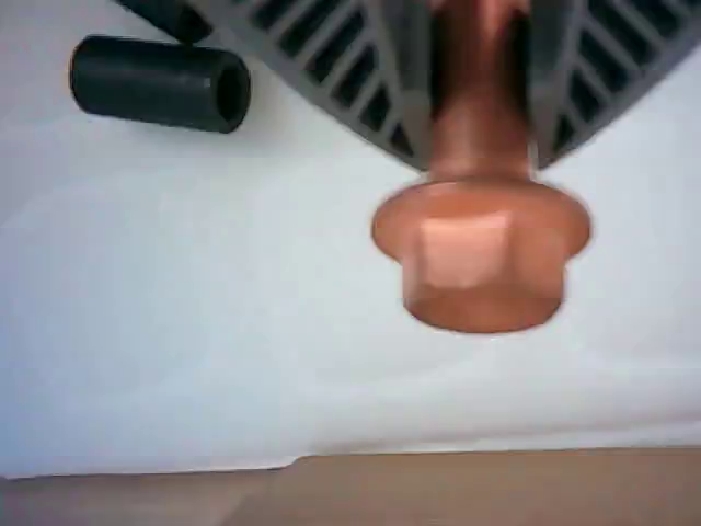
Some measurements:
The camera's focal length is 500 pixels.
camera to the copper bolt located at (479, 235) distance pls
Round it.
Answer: 7 cm
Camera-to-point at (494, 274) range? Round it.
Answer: 7 cm
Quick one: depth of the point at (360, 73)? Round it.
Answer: 7 cm
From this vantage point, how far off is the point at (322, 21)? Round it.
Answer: 7 cm
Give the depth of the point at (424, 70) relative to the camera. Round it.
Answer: 7 cm
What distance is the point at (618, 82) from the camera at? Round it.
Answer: 7 cm
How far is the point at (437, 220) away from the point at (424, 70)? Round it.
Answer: 2 cm
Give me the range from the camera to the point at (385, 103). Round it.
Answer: 8 cm
